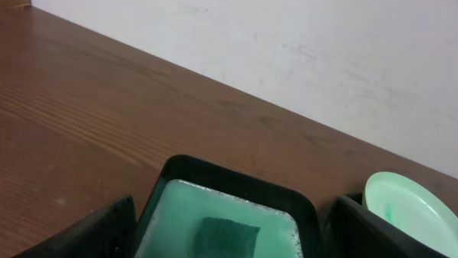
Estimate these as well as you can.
- Going by the image alone, is the dark green sponge at (x=226, y=236) on the right or the left of the mint plate at (x=416, y=208)?
- left
- Gripper should close in on the dark green sponge at (x=226, y=236). Down or up in the image?
- down
- Quick one: is the mint plate at (x=416, y=208) closer to the lens than the dark green sponge at (x=226, y=236), or farther?
- farther
